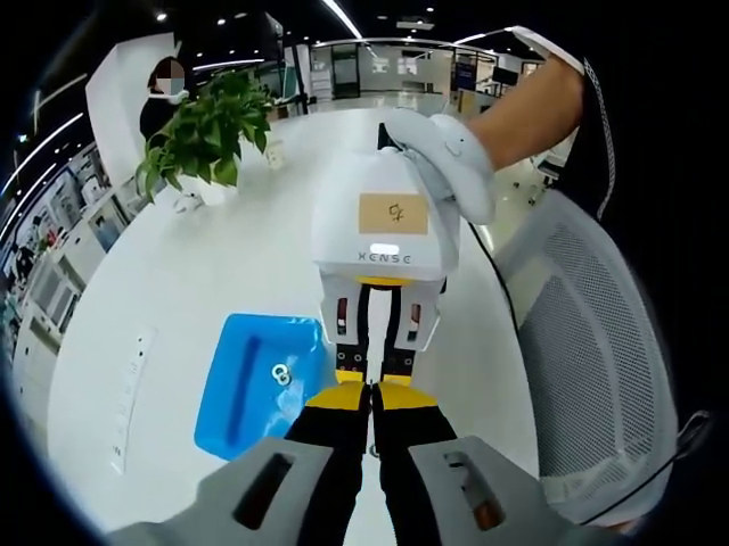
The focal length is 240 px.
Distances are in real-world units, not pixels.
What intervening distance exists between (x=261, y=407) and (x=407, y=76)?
6169mm

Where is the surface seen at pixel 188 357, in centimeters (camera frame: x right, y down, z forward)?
(-26.5, 12.2, 26.4)

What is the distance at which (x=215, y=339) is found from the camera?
28.7 centimetres

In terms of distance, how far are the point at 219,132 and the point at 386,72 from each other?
584.7 cm

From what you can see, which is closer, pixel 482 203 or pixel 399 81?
pixel 482 203

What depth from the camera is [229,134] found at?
0.390 meters

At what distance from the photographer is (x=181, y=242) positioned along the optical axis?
17.71 inches

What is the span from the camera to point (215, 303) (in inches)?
13.01

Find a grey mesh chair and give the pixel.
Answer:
(592, 365)

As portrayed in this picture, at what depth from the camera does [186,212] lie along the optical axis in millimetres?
550

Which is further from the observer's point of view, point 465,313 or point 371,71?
point 371,71

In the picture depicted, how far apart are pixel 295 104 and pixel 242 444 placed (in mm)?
1930

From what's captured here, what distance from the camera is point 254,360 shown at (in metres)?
0.266

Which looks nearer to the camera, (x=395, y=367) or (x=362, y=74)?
(x=395, y=367)

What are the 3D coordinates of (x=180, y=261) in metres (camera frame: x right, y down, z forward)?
(-0.410, -0.029, 0.404)

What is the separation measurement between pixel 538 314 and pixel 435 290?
10.27 inches

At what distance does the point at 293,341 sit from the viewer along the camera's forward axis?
27.6 cm

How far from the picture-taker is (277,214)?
0.483 metres
